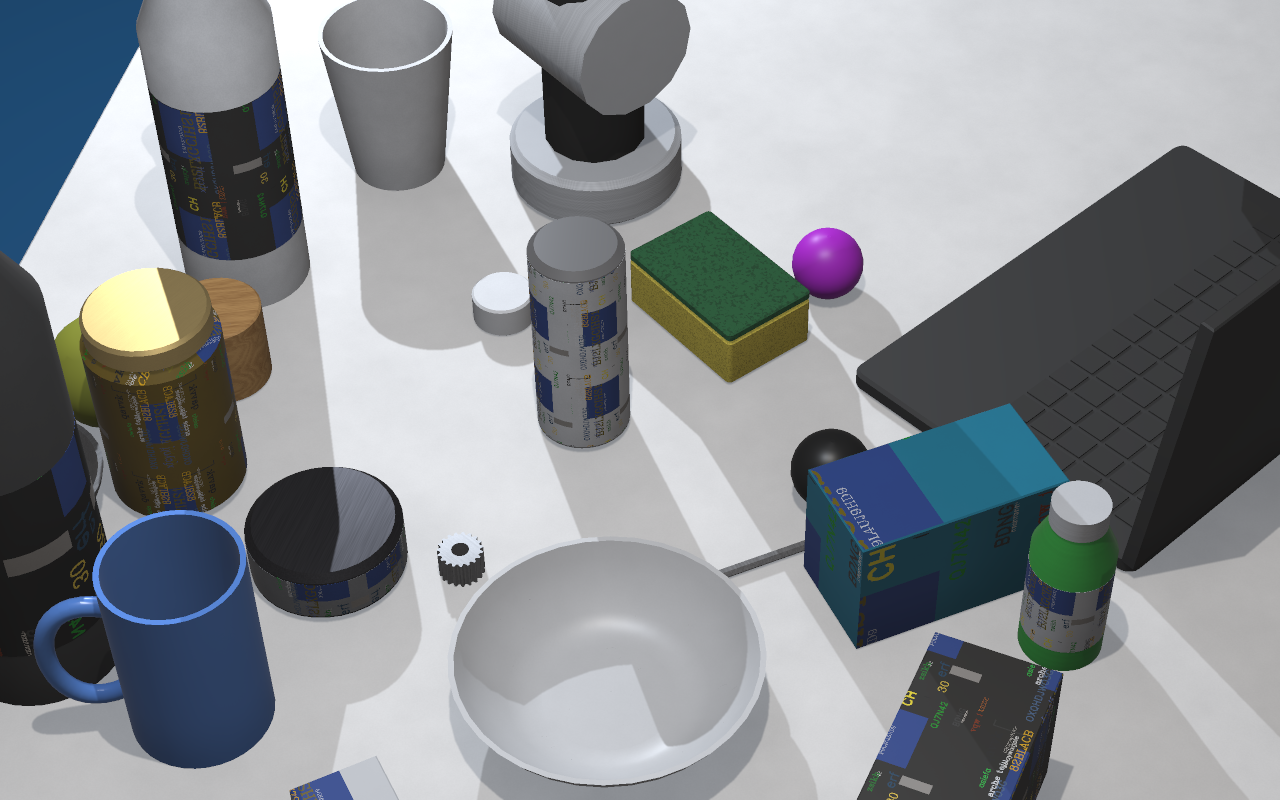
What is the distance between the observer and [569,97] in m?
1.457

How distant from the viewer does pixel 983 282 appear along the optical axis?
143.9 centimetres

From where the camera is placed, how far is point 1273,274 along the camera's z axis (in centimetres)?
116.5

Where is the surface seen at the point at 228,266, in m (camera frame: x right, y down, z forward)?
(-0.244, -0.079, 1.426)

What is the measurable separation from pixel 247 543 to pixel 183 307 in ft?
0.424

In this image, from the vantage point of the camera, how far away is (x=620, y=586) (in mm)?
1265

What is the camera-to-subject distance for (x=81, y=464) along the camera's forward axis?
1.175 meters

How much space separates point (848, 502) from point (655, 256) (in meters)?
0.257

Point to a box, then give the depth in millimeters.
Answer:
(927, 523), 1213 millimeters

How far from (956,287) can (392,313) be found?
0.341 meters

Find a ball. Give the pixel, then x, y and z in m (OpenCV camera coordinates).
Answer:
(827,263), at (0.111, -0.081, 1.418)

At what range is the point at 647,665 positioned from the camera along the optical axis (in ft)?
4.084

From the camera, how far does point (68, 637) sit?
1.214 m

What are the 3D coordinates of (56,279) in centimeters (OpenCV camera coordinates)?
(-35.8, -7.4, 147.4)

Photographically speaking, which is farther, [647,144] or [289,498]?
[647,144]

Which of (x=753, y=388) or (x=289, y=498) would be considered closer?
(x=289, y=498)

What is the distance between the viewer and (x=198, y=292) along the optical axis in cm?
127.0

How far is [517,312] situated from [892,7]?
0.408 meters

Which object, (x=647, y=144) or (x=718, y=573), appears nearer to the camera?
(x=718, y=573)
